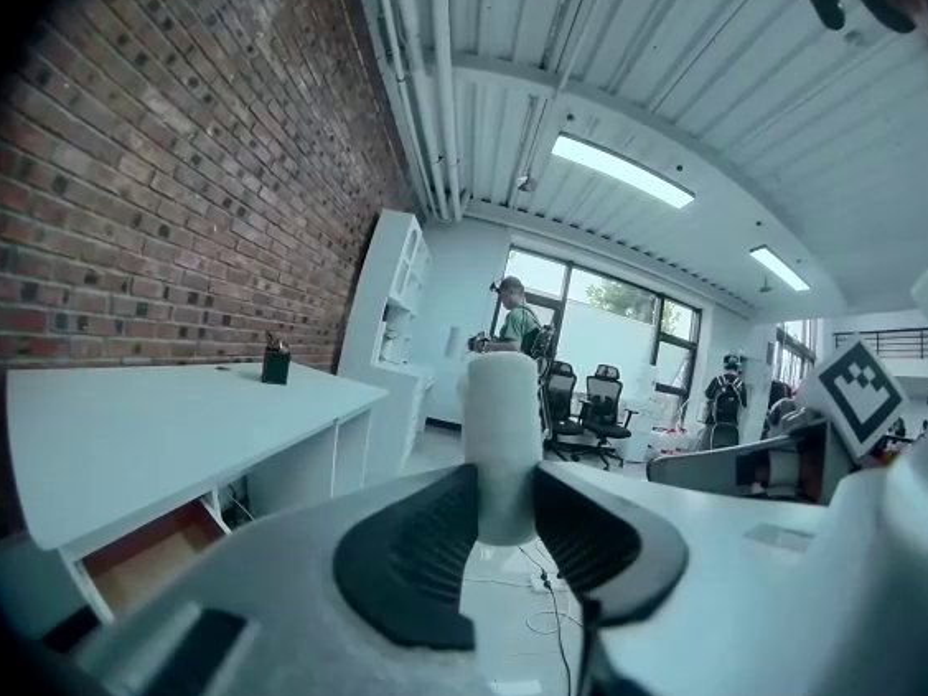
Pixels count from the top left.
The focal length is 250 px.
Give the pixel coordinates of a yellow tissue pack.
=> I can't spot any yellow tissue pack.
